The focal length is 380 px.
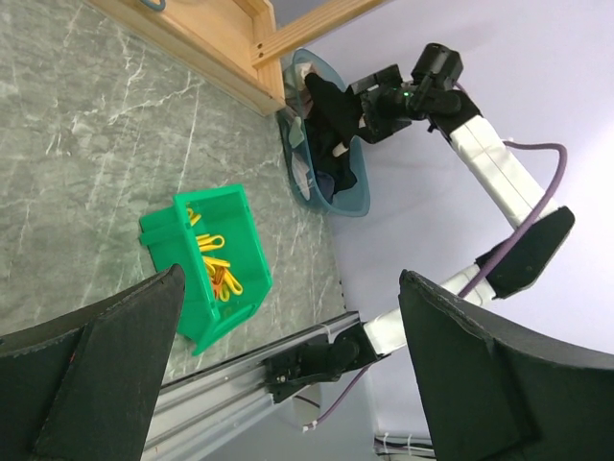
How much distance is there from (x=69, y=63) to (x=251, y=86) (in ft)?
0.95

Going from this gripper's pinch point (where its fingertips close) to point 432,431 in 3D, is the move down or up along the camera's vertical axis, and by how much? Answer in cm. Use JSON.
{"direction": "down", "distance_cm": 4.2}

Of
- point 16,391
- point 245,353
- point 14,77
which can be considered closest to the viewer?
point 16,391

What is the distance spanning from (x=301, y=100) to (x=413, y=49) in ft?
1.06

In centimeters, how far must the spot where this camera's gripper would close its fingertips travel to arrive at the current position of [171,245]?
30.4

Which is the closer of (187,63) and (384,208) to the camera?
(187,63)

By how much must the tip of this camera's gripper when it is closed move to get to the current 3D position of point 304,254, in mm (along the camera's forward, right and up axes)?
(614, 4, -27)

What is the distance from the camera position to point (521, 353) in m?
0.07

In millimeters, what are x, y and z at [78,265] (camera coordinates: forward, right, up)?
(368, -225, -32)

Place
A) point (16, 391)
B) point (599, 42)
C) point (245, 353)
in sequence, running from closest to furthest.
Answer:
point (16, 391)
point (245, 353)
point (599, 42)

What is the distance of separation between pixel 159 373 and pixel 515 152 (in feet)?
2.72

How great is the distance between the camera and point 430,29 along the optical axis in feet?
2.79

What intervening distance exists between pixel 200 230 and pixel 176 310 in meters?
0.38

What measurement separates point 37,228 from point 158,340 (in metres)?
0.30

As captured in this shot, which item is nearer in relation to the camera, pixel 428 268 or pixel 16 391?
pixel 16 391

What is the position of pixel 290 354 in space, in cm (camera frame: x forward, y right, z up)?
(61.4, -2.5, -19.9)

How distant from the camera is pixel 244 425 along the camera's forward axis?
1.683ft

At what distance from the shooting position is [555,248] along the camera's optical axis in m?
0.46

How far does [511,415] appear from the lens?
0.222 feet

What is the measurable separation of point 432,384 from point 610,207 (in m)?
0.79

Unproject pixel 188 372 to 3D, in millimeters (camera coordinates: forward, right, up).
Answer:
(455, -142, -169)

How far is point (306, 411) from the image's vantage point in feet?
2.11

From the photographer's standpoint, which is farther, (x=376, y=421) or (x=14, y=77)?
(x=376, y=421)

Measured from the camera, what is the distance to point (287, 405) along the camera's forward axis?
0.60m

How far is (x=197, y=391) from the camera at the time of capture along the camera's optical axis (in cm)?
45.7

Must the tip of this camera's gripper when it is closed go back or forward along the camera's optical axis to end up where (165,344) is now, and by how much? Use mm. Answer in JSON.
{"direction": "back", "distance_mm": 18}

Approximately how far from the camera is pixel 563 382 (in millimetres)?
54
